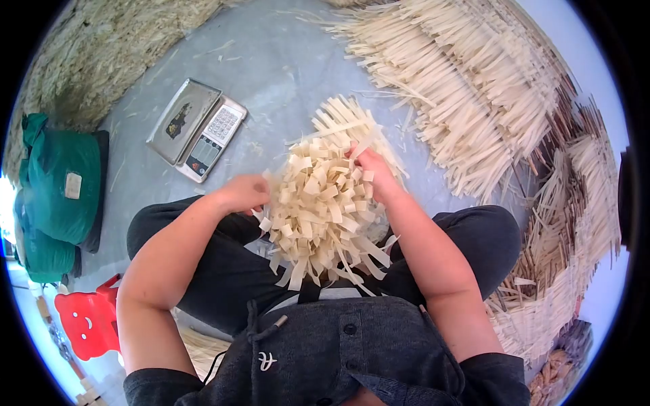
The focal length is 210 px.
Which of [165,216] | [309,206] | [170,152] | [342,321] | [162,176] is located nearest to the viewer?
[342,321]

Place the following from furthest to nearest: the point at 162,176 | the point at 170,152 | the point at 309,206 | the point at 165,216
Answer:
the point at 162,176, the point at 170,152, the point at 309,206, the point at 165,216

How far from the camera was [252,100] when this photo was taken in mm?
749

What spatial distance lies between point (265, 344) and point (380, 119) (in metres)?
0.814

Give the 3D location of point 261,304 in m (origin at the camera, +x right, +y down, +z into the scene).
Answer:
(-0.098, 0.182, 0.318)

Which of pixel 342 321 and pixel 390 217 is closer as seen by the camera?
pixel 342 321

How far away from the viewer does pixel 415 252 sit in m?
0.299

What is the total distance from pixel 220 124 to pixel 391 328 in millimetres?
786

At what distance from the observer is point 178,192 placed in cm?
72.9

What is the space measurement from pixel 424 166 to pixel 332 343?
2.454 ft

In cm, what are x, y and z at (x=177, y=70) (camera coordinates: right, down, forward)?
(-76.6, -70.2, 76.5)

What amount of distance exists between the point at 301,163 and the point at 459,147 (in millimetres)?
743

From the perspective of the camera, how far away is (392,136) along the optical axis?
0.754 meters

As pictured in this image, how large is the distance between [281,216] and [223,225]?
14.3 cm

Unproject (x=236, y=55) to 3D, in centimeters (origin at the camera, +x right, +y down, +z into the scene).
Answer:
(-39.6, -69.5, 77.1)

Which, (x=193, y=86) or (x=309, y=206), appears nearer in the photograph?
(x=309, y=206)

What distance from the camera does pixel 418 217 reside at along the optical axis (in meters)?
0.305

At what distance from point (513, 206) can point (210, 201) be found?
4.215ft

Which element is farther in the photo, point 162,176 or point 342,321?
point 162,176

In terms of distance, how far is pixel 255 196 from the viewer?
345mm

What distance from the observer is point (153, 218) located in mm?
262

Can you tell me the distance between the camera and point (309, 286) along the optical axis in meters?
0.340

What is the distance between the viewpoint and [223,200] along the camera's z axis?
28.6cm
